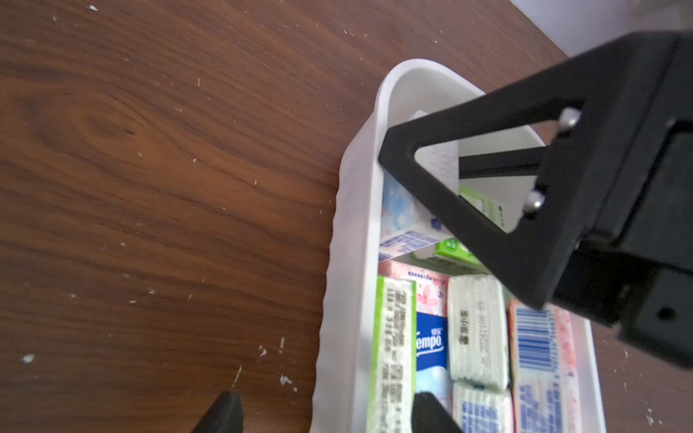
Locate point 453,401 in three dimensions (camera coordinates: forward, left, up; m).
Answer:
(0.154, -0.057, -0.093)

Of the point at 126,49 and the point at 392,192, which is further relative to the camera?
the point at 126,49

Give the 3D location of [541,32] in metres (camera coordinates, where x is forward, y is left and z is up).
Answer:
(0.455, -0.285, 0.251)

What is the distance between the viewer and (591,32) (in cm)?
46.5

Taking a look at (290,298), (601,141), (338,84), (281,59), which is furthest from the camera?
(338,84)

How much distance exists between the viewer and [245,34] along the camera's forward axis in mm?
191

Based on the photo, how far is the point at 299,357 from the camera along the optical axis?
0.154 m

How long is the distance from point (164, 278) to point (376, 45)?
0.233 meters

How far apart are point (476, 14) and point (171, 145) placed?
1.239 feet

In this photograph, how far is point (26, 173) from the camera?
117 millimetres

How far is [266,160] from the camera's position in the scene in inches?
6.88

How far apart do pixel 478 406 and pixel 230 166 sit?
0.177 m

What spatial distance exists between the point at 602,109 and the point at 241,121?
161 millimetres

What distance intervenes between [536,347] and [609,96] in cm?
12.5

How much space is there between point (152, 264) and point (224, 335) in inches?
1.82

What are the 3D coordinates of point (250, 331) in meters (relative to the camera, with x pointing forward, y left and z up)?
(0.144, 0.049, -0.056)

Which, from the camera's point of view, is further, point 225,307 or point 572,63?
point 225,307

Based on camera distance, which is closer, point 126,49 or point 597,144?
point 597,144

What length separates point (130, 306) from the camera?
0.401 feet

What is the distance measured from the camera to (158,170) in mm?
143

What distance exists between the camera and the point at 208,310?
0.138m

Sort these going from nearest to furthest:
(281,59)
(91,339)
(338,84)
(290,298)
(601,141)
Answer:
(601,141), (91,339), (290,298), (281,59), (338,84)

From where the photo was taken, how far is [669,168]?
0.068 metres
